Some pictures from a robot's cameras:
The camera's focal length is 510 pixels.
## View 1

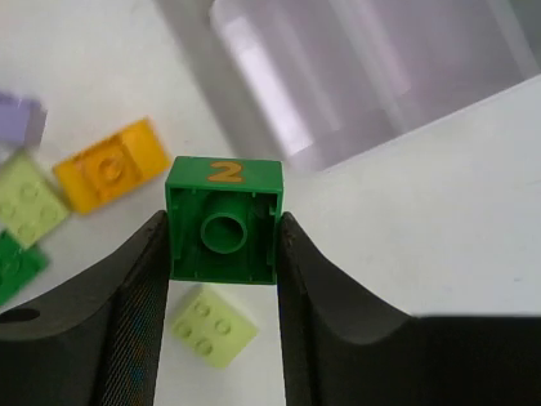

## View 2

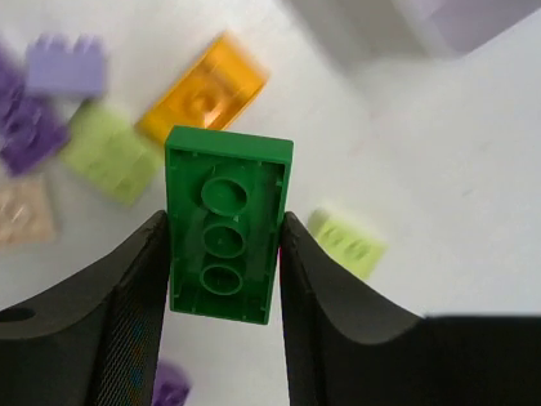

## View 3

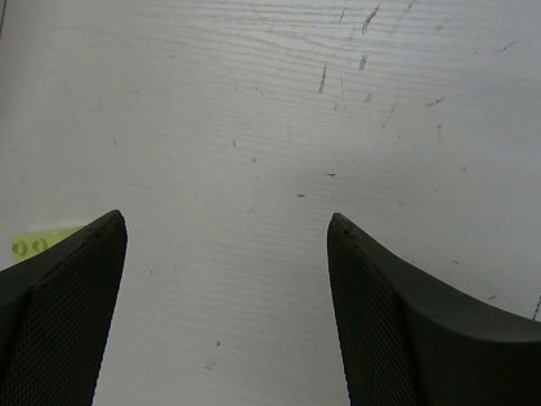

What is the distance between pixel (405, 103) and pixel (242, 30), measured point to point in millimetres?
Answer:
around 106 mm
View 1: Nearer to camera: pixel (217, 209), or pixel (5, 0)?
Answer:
pixel (217, 209)
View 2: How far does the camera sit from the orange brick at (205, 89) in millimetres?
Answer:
around 236 mm
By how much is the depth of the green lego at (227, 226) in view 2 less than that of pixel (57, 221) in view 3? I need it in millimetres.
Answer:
203 mm
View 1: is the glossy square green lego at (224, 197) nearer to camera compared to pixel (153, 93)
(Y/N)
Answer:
Y
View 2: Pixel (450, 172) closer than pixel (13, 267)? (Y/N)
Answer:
N
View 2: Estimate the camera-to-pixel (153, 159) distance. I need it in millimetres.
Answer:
around 239 mm
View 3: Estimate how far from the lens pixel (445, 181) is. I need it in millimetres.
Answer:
around 287 mm
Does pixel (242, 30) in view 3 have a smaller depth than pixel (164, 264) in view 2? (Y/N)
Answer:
N
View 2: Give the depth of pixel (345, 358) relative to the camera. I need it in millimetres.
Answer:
around 52 mm
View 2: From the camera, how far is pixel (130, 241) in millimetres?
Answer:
around 119 mm
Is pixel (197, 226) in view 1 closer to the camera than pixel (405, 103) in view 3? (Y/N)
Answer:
Y
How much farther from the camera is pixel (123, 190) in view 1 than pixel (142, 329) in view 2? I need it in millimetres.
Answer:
172 mm
